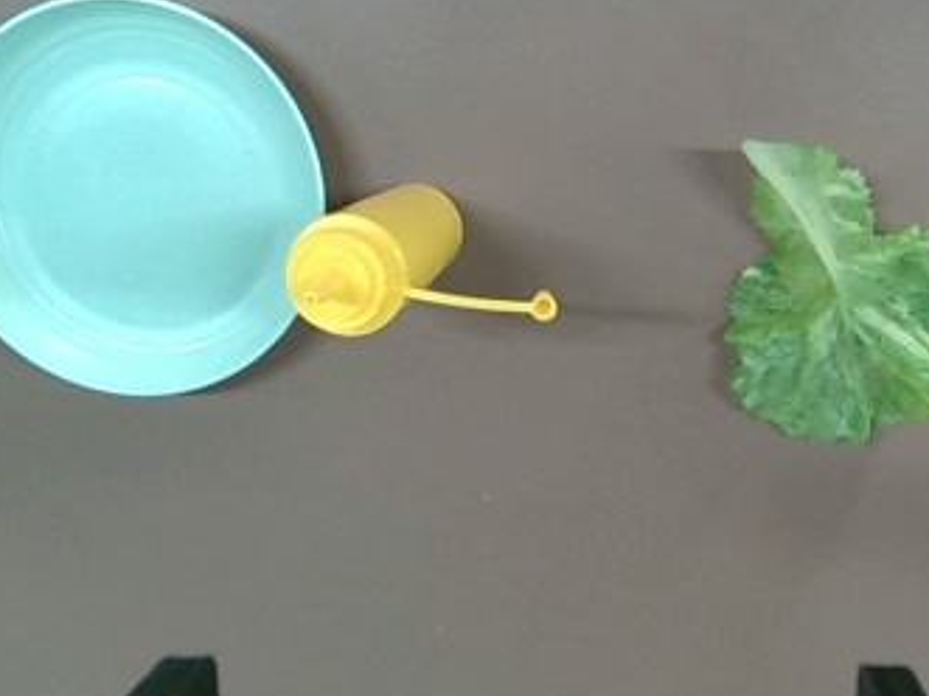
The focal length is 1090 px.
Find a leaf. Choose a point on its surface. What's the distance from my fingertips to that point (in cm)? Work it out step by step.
Where the fingertips would meet: pixel (546, 688), depth ≈ 16.4 cm
Leaf: pixel (840, 315), depth ≈ 53.7 cm
Ahead = object depth - fingertip depth = 53.7 - 16.4 = 37.3 cm
Right of the fingertips ≈ 12.0 cm
Down from the fingertips ≈ -4.9 cm
Total distance = sqrt(ahead^2 + right^2 + down^2) = sqrt(37.3^2 + 12.0^2 + (-4.9)^2) = 39.5 cm
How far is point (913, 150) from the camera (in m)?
0.539
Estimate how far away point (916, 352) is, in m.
0.541
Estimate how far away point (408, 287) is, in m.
0.424
